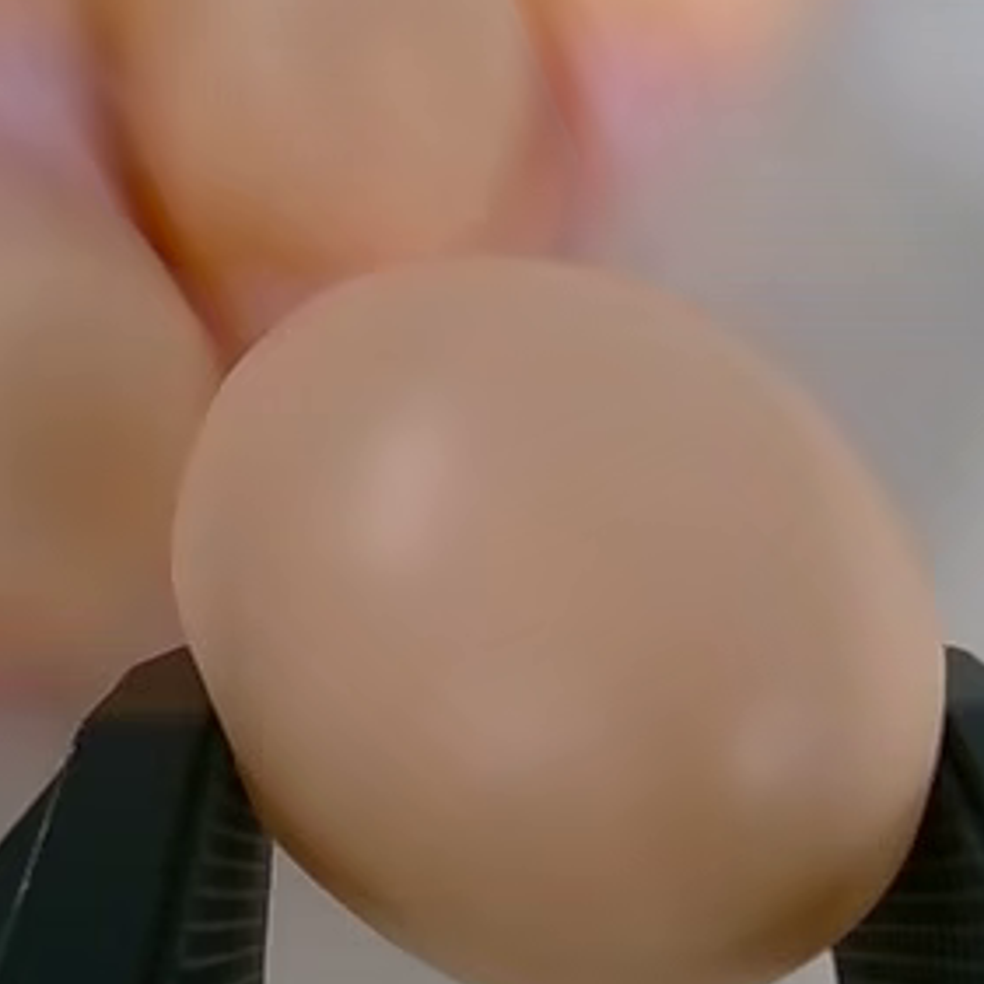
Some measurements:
Check whether the egg at (562, 621) measures more than 10 cm from side to side. Answer yes or no. No
Along the viewing direction, how far away is the egg at (562, 621)? Estimated at 7.0 cm.
